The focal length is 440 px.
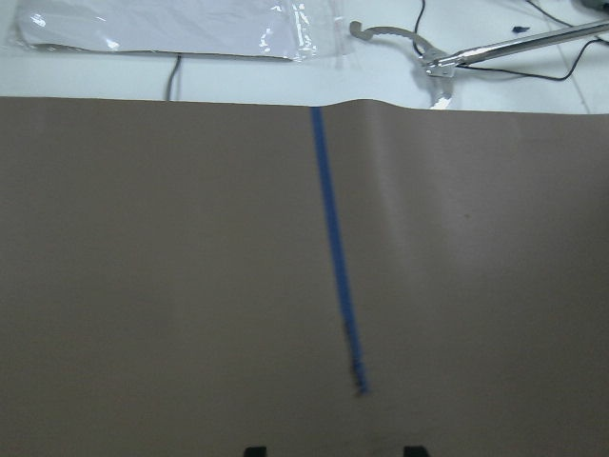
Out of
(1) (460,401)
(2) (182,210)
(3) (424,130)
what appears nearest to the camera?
(1) (460,401)

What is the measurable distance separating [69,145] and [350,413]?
0.303 metres

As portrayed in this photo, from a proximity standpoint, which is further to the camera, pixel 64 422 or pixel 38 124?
pixel 38 124

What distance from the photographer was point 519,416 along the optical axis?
1.045 ft

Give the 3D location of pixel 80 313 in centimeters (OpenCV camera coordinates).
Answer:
(-15.7, 5.8, 30.8)

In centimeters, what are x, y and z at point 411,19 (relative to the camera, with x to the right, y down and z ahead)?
(15.4, -30.5, 63.8)

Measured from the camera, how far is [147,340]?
30.7cm

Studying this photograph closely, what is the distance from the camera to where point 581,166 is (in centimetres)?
42.6

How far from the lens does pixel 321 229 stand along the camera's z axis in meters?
0.360

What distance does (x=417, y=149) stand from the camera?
40.8 centimetres

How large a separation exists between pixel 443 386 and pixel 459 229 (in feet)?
0.429

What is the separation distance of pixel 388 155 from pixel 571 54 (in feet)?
1.491

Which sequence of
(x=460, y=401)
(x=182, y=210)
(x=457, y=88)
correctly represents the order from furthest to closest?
(x=457, y=88) > (x=182, y=210) > (x=460, y=401)

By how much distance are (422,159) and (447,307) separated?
0.138 meters

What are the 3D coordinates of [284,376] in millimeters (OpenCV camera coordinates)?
(-15, 101, 309)

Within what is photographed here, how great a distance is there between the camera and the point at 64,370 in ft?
0.957

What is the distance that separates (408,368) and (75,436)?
0.226 m

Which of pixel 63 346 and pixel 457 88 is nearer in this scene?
pixel 63 346

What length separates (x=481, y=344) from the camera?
1.108 ft

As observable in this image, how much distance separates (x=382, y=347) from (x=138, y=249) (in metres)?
0.195

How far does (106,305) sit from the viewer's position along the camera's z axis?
1.027 feet

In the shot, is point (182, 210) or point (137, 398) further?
point (182, 210)

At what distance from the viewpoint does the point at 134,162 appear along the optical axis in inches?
14.28
